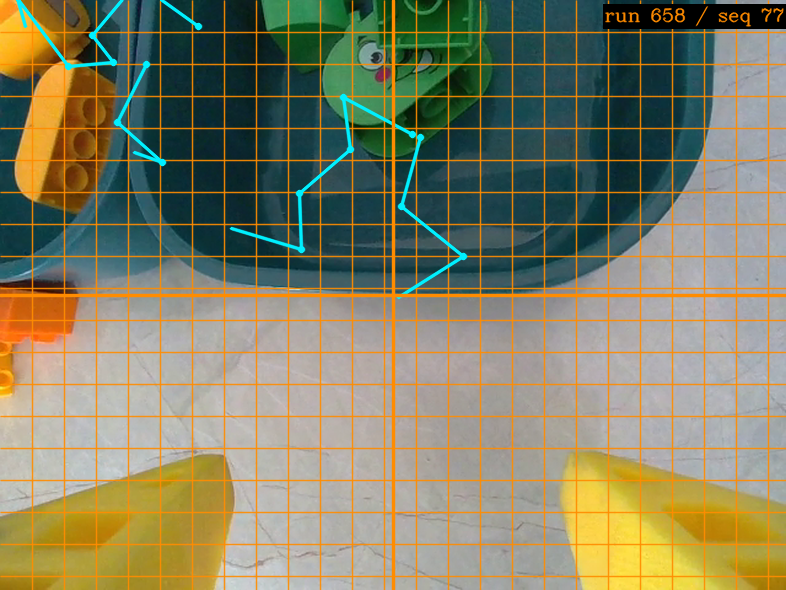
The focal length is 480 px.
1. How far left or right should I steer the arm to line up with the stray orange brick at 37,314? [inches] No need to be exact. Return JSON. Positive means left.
{"left_in": 6}
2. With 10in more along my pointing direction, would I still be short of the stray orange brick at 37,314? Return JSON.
{"estimate": false}
